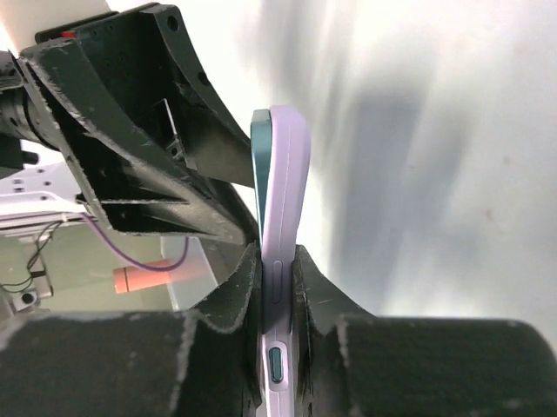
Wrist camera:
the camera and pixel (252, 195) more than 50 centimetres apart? no
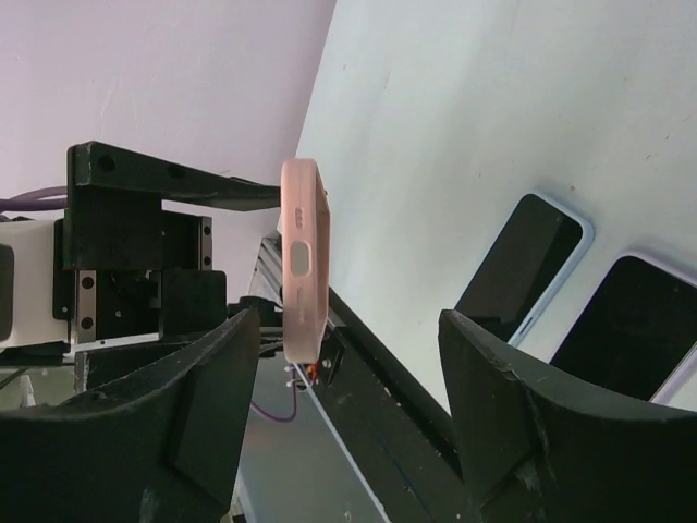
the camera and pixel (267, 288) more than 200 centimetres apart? no
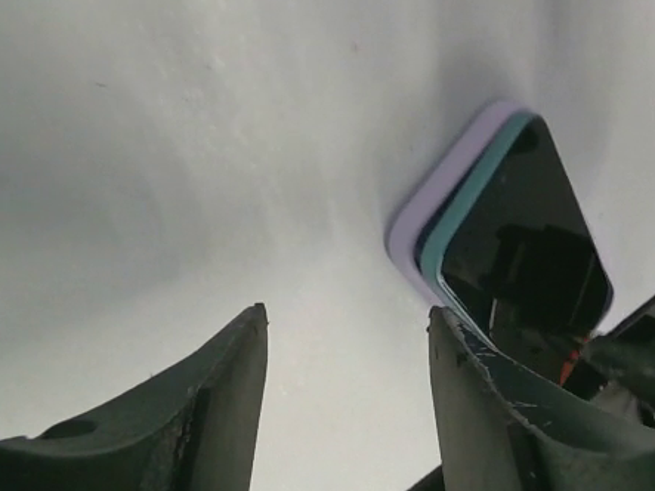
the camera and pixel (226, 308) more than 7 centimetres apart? yes
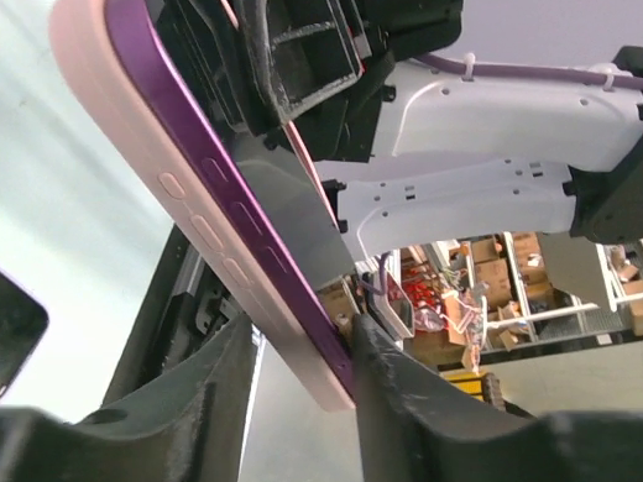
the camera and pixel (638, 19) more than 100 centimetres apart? no
